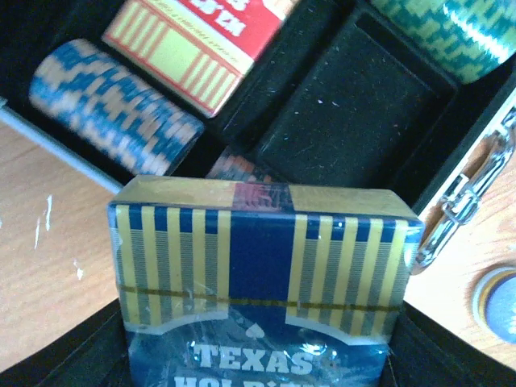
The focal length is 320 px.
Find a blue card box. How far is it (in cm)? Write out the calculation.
Position in the image: (266, 274)
Edges: (116, 281), (407, 281)
Span in pixels = 407 - 116 = 291 px
Actual span: about 6.5 cm
Distance = focal length * actual span / span in pixels = 320 * 6.5 / 291 = 7.1 cm
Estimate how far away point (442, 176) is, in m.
0.158
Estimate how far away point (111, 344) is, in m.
0.060
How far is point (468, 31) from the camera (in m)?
0.146
